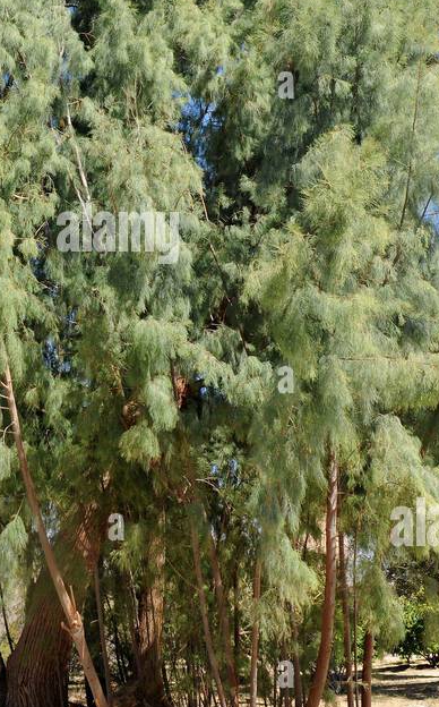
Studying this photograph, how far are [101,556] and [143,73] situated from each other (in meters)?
3.89

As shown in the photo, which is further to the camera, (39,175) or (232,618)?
(232,618)

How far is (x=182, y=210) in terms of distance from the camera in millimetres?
7453

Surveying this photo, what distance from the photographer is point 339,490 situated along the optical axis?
7583mm

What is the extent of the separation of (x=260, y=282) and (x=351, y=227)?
2.25ft

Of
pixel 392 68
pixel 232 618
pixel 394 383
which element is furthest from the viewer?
pixel 232 618

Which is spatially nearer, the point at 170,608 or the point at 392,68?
the point at 392,68

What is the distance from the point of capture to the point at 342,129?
6.92 metres

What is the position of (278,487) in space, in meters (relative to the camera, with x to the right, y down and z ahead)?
(0.36, 0.82, 6.73)

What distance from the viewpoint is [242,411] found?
23.7ft

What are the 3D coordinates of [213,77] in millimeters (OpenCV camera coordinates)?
(-44, -2055, 7907)

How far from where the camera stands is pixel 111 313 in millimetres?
7133

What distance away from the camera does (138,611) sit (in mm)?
9445

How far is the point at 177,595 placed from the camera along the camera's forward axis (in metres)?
8.96

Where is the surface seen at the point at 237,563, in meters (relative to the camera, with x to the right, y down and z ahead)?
(0.13, 1.62, 8.45)

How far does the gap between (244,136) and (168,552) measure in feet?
10.7

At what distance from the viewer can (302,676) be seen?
29.1 ft

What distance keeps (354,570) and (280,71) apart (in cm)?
374

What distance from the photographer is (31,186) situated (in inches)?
295

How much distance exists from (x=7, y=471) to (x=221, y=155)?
2.95 metres

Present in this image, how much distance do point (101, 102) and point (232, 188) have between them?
1.20 m

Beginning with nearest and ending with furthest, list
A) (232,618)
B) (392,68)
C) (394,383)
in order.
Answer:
(394,383), (392,68), (232,618)

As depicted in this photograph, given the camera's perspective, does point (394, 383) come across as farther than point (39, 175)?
No
